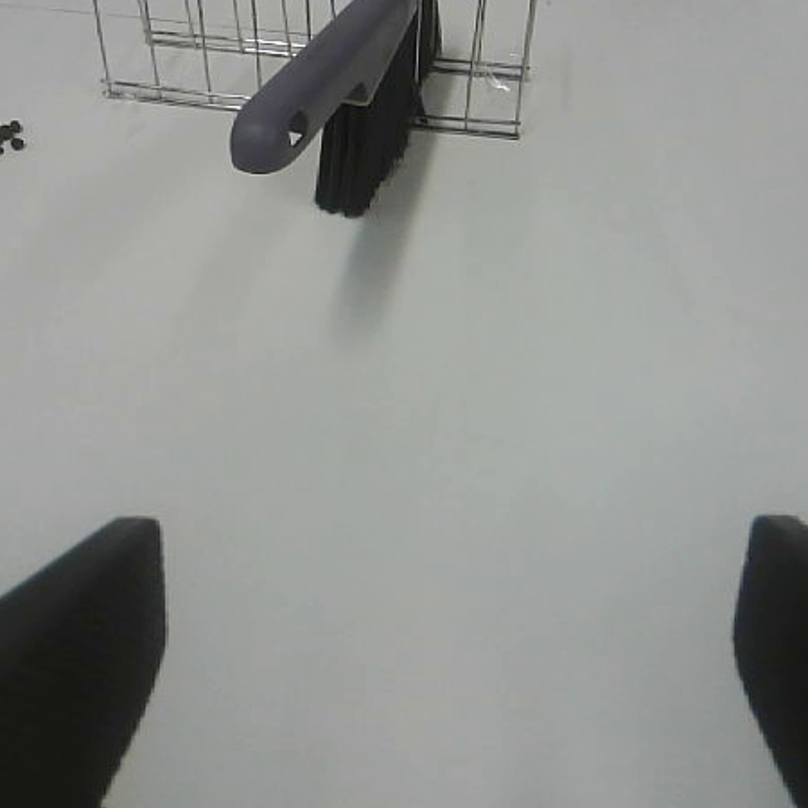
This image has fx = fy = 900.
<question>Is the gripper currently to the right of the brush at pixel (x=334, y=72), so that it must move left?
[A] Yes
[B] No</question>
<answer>[A]</answer>
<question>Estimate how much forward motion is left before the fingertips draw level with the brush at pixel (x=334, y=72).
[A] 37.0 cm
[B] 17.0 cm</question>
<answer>[A]</answer>
